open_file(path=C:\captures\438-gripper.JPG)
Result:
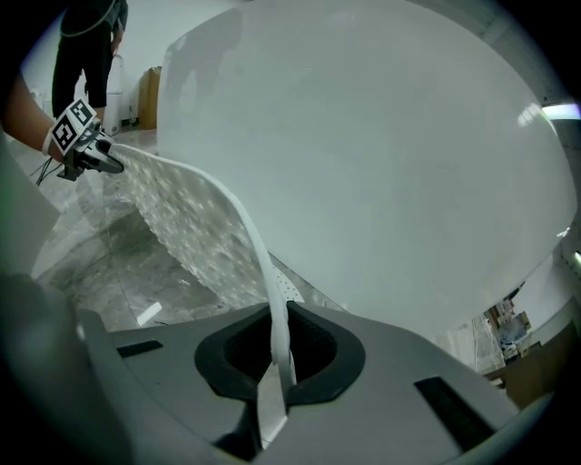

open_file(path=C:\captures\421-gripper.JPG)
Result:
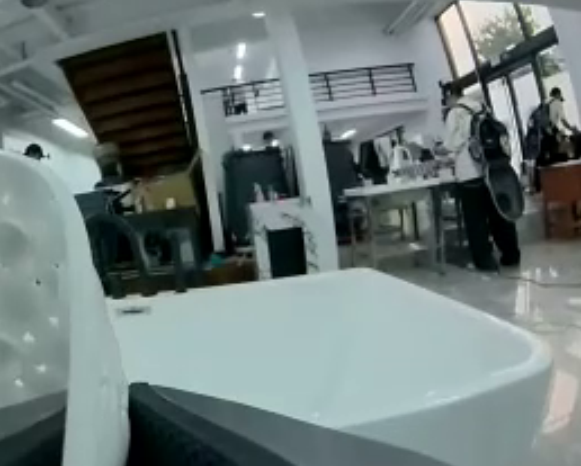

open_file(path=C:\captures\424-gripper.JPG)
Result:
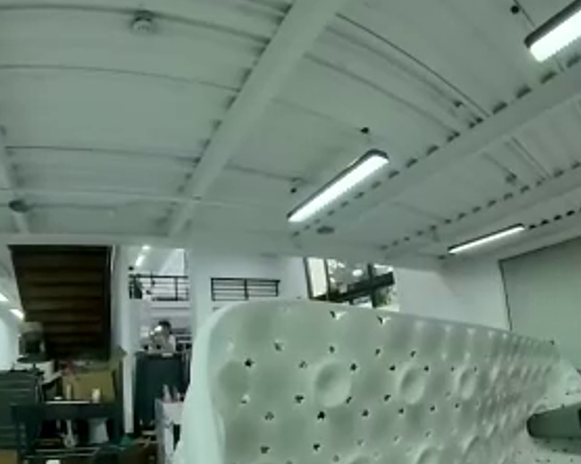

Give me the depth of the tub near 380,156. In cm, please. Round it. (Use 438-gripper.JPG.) Somewhere near 15 cm.
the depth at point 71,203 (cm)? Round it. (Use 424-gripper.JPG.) Approximately 272 cm.
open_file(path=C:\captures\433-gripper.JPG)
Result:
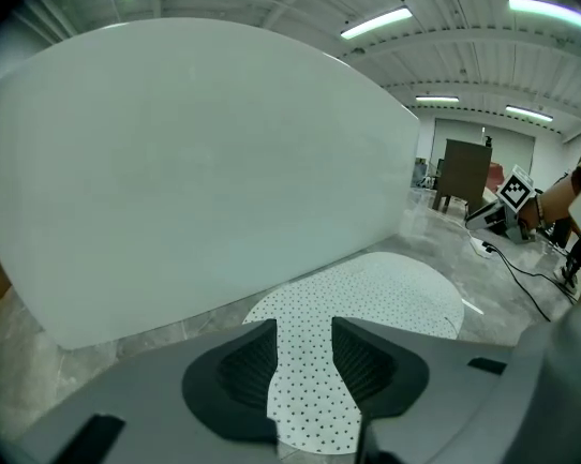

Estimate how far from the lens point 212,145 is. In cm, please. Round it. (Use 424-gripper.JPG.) Close to 247 cm.
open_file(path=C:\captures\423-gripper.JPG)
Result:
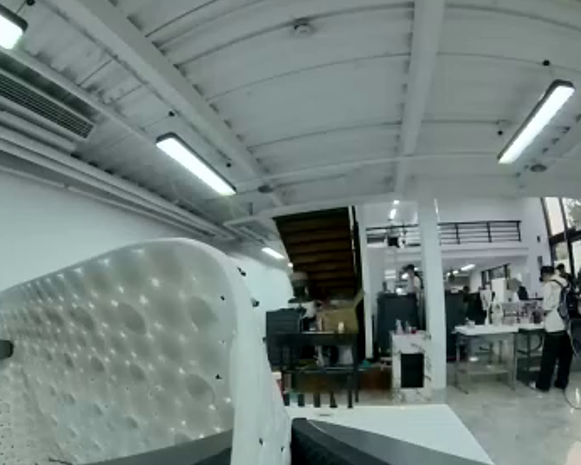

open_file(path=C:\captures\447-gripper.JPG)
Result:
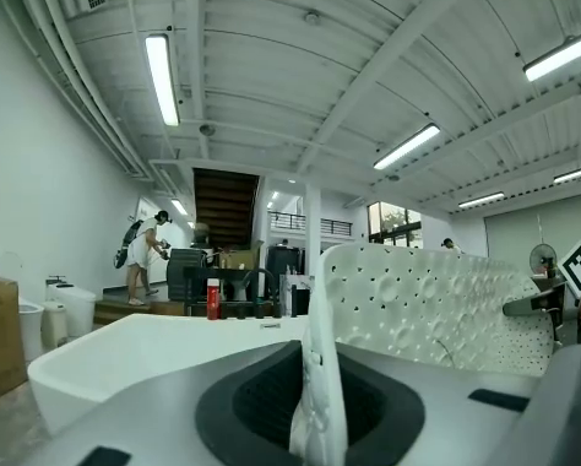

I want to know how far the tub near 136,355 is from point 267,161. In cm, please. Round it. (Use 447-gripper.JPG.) 340 cm
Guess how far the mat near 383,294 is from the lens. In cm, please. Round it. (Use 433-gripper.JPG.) 38 cm from the camera.
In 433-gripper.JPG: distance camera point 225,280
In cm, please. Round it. It's 34 cm away.
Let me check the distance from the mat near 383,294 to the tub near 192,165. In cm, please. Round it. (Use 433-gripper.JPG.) 52 cm
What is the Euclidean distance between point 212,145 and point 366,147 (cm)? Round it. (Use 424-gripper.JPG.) Roughly 130 cm in a straight line.
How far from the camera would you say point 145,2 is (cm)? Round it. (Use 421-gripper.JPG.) The depth is 259 cm.
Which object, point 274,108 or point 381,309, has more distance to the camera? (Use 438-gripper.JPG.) Point 381,309 sits farther back.
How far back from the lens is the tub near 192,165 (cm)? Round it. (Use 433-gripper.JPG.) Looks like 23 cm.
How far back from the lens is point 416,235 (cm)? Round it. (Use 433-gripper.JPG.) It's 76 cm away.
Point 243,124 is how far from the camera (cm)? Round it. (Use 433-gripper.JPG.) It's roughly 25 cm from the lens.
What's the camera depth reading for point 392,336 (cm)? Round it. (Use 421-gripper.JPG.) Maybe 63 cm.
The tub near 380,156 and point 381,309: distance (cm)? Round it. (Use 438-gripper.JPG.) It comes to 30 cm.
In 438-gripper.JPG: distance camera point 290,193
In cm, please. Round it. Roughly 25 cm.
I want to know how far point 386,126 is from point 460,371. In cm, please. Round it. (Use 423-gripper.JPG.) ~308 cm
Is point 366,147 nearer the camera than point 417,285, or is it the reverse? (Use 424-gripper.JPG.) The closer one is point 366,147.
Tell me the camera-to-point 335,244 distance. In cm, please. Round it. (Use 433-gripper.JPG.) Looks like 50 cm.
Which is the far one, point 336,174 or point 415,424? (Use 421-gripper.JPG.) Point 336,174, I'd say.
